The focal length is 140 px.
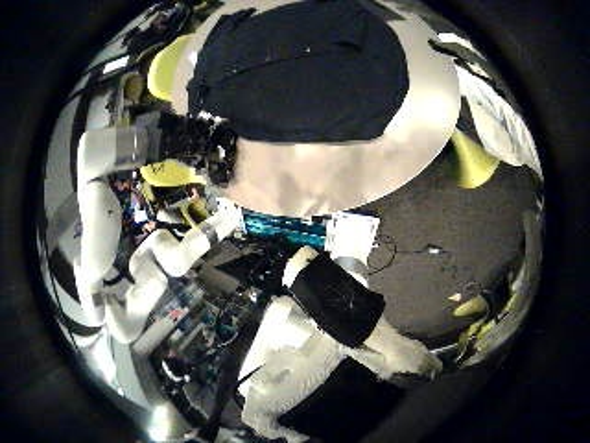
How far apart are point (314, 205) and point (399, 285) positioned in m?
1.549

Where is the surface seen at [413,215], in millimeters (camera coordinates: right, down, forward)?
(943, -23, 834)

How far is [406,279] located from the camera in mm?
1070

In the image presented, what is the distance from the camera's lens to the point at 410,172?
0.207m

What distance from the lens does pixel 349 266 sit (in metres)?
0.258

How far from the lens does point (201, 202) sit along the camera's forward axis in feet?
5.016

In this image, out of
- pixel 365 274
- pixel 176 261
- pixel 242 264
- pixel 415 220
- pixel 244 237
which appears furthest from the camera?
pixel 415 220

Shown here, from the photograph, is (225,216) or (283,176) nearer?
(283,176)

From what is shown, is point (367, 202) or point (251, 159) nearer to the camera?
point (367, 202)

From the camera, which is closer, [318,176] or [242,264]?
[318,176]

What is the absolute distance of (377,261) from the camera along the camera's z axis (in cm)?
114.2

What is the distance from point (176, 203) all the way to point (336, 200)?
1.866 meters

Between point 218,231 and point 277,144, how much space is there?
1.137 ft

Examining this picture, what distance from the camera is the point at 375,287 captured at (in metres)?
1.277

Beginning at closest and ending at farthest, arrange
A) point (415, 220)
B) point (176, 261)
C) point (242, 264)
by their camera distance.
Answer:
point (176, 261), point (242, 264), point (415, 220)

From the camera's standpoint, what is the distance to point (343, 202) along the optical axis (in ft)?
0.962

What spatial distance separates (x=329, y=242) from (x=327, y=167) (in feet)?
0.783

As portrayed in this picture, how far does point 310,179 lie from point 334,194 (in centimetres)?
6.2

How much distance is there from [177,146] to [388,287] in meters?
1.835

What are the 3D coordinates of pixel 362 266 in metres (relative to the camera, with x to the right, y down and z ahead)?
(0.149, 0.100, 0.258)

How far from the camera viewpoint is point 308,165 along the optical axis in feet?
0.944

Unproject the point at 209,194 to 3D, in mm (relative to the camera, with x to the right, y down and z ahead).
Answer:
(-904, -260, 1407)

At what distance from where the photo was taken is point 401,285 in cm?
112.3
